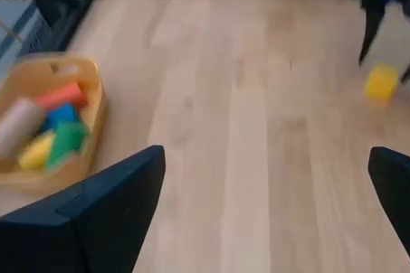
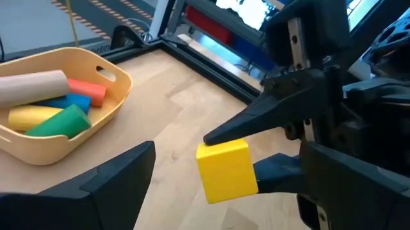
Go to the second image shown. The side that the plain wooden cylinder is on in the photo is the left.
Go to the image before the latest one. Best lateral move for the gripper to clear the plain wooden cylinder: right.
